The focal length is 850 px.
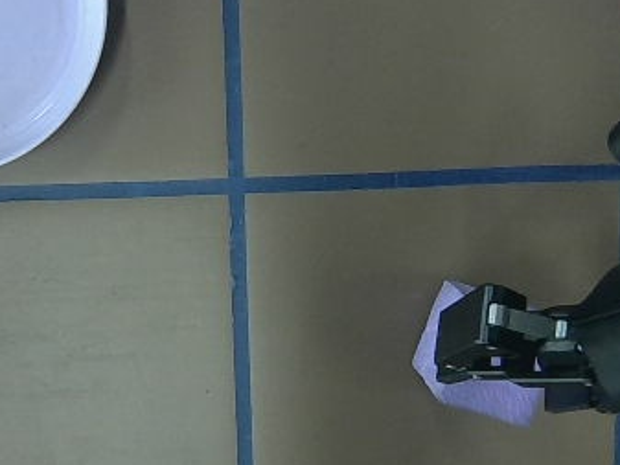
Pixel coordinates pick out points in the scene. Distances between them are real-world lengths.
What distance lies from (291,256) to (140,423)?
14.5 cm

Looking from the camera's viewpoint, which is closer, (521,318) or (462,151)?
(521,318)

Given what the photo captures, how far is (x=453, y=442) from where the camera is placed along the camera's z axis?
54.7 centimetres

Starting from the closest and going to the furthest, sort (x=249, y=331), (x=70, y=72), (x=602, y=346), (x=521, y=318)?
1. (x=602, y=346)
2. (x=521, y=318)
3. (x=70, y=72)
4. (x=249, y=331)

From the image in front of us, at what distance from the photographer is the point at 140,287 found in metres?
0.527

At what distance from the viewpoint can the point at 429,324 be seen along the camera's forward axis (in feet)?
1.746

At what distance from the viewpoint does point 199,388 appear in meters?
0.535

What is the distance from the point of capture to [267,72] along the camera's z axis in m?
0.520

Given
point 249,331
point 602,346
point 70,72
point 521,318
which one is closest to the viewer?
point 602,346

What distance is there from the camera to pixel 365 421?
21.35 inches

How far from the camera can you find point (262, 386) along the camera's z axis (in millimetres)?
537

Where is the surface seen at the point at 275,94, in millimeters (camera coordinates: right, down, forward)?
(-22, -84, 522)

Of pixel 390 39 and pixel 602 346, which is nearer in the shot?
pixel 602 346

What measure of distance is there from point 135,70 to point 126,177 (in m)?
0.065

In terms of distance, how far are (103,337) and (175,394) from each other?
5.8 centimetres

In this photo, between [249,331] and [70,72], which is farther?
[249,331]

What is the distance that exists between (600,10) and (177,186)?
27.6 centimetres

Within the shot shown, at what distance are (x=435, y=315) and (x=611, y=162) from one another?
142 mm

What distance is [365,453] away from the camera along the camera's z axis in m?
0.544

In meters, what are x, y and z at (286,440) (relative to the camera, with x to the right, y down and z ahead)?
(-0.015, 0.133, 0.541)

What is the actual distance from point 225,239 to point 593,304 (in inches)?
9.16

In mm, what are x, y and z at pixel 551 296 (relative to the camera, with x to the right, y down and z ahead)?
(149, 40, 541)

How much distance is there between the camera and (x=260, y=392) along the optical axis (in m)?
0.537
